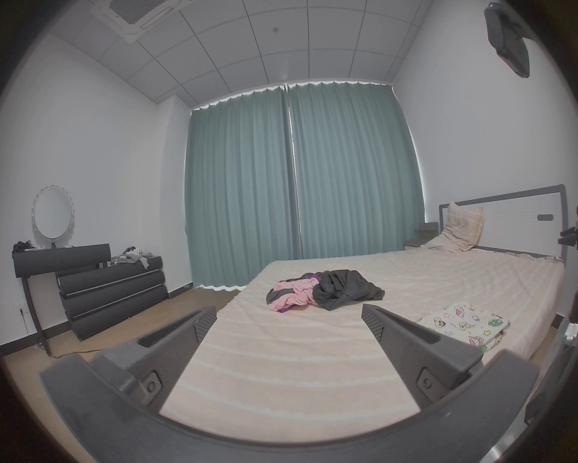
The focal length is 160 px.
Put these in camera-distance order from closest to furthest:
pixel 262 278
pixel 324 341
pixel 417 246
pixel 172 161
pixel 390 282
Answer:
pixel 324 341
pixel 390 282
pixel 262 278
pixel 417 246
pixel 172 161

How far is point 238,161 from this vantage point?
188.7 centimetres

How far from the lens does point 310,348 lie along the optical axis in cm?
35.5

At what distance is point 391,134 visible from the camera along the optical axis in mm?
1663

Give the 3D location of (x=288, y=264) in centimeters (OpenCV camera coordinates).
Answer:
(0.0, 29.9, 140.3)

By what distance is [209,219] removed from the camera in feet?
6.39

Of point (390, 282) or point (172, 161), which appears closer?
point (390, 282)

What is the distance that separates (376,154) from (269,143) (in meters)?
1.38

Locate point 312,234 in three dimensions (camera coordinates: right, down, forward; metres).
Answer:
(0.280, 0.039, 1.800)

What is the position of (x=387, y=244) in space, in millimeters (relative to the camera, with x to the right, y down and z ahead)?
(1215, 163, 1709)

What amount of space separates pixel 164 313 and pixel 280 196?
179.7 cm

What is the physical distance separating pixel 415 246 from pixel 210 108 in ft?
11.49

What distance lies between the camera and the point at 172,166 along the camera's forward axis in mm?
1707

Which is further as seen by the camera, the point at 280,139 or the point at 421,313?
the point at 280,139

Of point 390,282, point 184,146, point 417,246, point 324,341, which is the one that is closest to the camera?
point 324,341

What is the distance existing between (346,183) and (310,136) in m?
0.76

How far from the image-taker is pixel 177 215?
180.9cm

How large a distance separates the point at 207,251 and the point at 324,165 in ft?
6.15

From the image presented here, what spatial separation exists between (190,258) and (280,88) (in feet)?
9.23

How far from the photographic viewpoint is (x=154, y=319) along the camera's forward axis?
1051 millimetres

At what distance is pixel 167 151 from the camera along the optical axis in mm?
1592

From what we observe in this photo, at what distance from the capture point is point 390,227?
5.588 feet

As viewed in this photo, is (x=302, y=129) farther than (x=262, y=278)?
Yes
